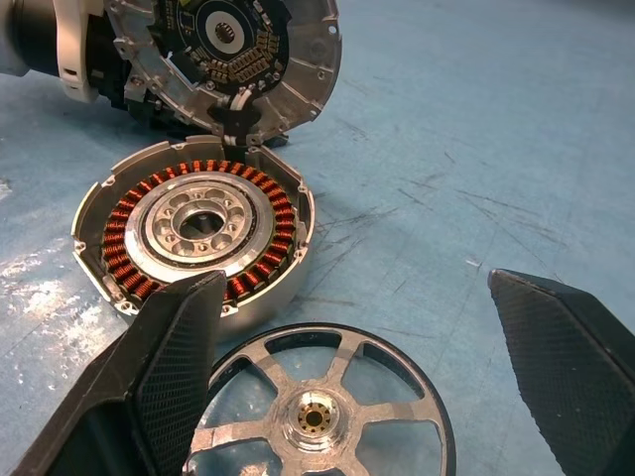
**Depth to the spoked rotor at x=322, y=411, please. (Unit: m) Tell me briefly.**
Looks like 0.120 metres.

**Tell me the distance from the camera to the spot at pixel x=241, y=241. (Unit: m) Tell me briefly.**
The spot at pixel x=241, y=241 sits about 0.150 metres away.

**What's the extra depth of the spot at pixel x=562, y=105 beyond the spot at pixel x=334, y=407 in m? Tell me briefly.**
The spot at pixel x=562, y=105 is farther by 0.154 metres.

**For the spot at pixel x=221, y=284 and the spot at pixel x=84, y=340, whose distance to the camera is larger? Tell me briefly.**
I'd go with the spot at pixel x=84, y=340.

